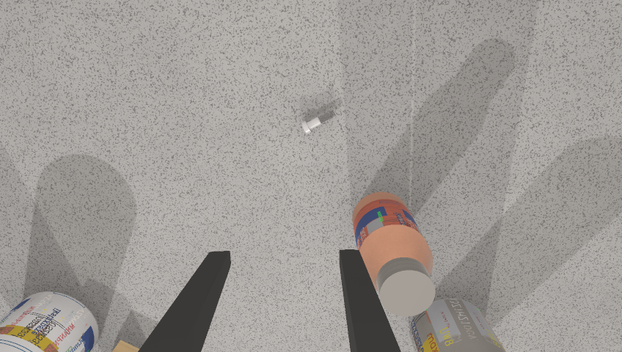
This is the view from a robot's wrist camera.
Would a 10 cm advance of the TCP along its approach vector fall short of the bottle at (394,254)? No.
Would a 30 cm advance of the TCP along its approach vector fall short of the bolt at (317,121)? No.
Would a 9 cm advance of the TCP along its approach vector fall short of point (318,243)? Yes.
